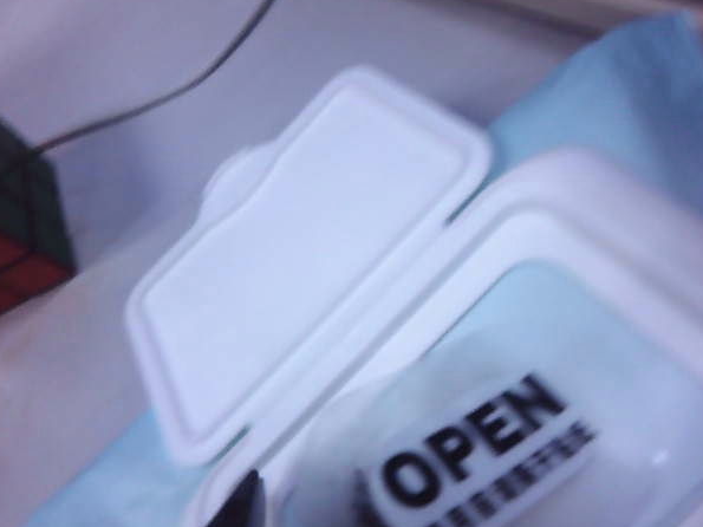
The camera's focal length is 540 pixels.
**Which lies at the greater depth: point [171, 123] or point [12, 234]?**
Point [171, 123].

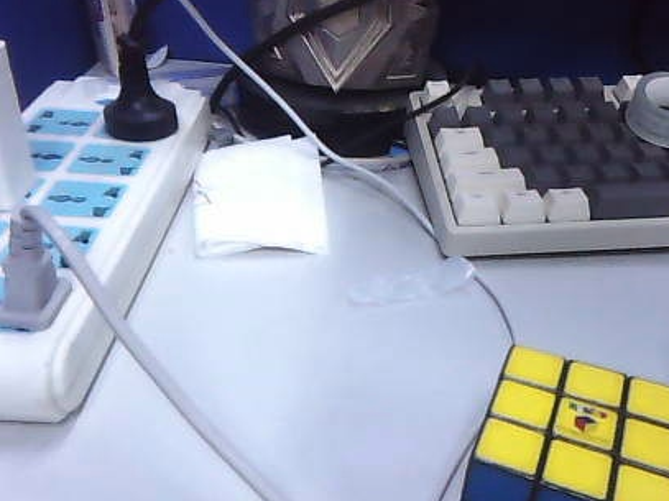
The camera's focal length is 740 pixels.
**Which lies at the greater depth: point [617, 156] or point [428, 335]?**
Point [617, 156].

